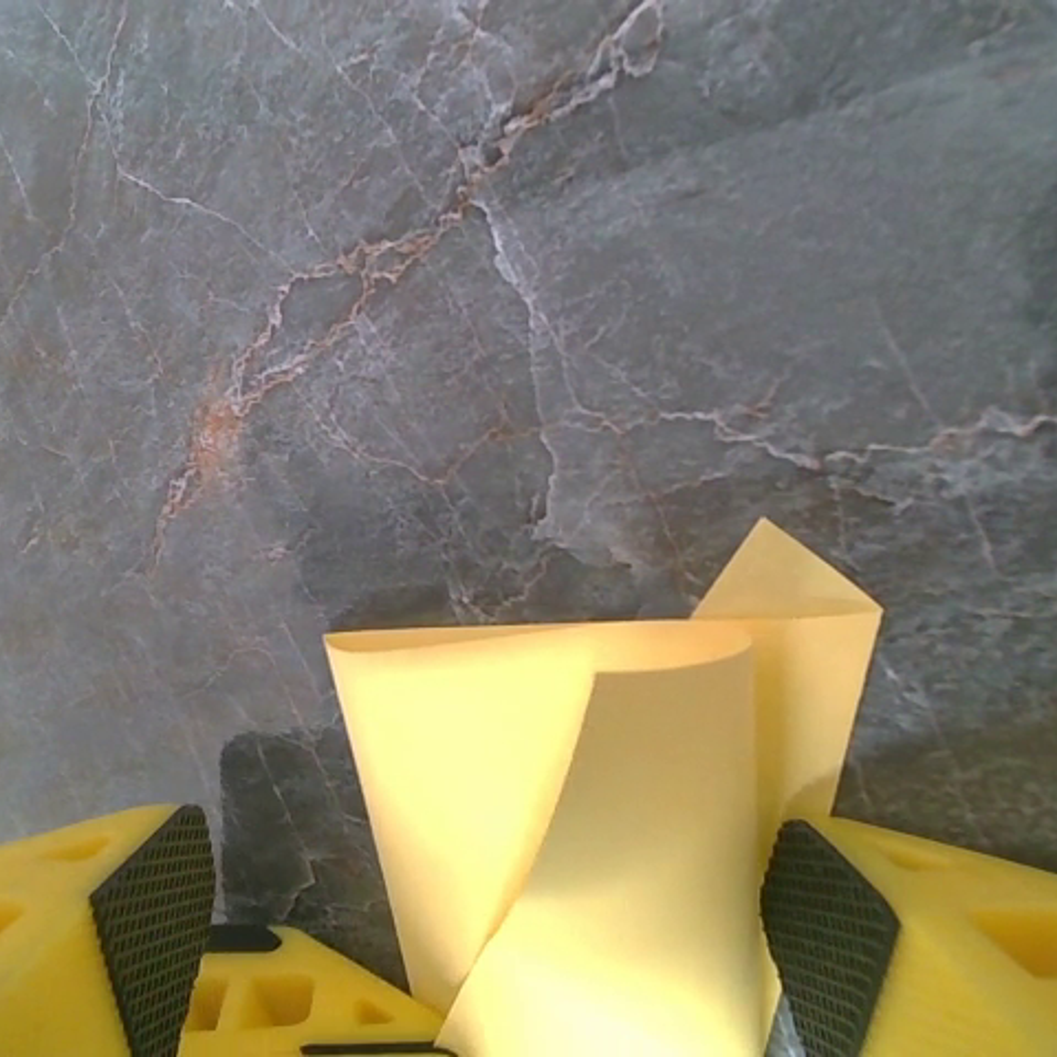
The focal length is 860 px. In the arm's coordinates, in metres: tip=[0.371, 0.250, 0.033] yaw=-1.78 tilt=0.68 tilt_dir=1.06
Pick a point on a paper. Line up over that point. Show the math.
Paper: pixel (595, 771)
Going straight down, the gripper lands at: (537, 812)
Error right in the image ~ 0.006 m
Error up in the image ~ 0.006 m
Image right, in the arm's axes = (cos(yaw), sin(yaw)) = (cos(-1.78), sin(-1.78)) = (-0.208, -0.978)
Image up, in the arm's axes = (-sin(yaw), cos(yaw)) = (0.978, -0.208)
Move = error right * image right + error up * image up = 0.006 * (-0.208, -0.978) + 0.006 * (0.978, -0.208) = (0.005, -0.007) m
New position = tip + move = (0.371, 0.250) + (0.005, -0.007) = (0.376, 0.243) m
Length of the move = sqrt(0.005**2 + (-0.007)**2) = 0.009 m
Lined up before the move (within 0.02 m)? 0.009 < 0.02, so yes
